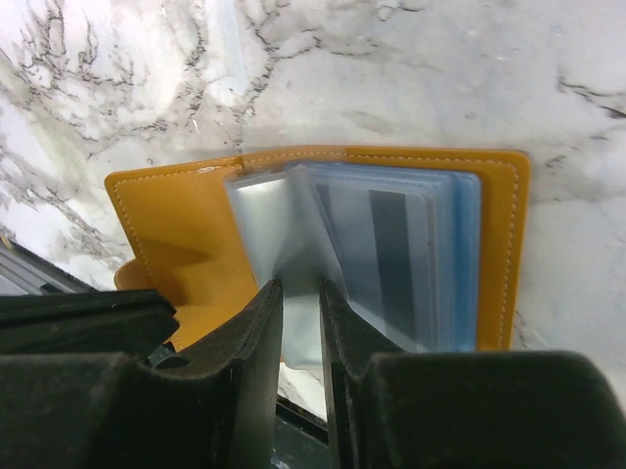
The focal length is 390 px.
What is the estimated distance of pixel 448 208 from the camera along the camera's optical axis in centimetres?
11.0

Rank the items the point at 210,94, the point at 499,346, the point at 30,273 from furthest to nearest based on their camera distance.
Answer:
1. the point at 30,273
2. the point at 210,94
3. the point at 499,346

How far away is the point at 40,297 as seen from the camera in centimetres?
11.9

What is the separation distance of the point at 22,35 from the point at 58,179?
0.106m

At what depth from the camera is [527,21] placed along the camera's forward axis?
3.58 inches

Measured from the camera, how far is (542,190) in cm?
10.6

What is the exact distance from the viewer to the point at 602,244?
0.104 m

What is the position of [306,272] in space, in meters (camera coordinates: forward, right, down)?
(0.147, -0.003, 0.014)

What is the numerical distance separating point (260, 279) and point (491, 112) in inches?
3.89

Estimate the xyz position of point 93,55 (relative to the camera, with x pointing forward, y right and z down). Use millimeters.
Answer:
(195, -114, -93)

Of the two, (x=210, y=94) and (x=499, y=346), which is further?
(x=210, y=94)

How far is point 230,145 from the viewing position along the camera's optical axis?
0.168 meters

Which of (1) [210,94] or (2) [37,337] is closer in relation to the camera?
(2) [37,337]

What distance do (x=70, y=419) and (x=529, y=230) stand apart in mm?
118

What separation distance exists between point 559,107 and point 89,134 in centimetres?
24.7

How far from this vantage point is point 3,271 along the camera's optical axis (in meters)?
0.564

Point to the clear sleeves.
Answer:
[293, 243]

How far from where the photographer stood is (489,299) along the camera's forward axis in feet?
0.410
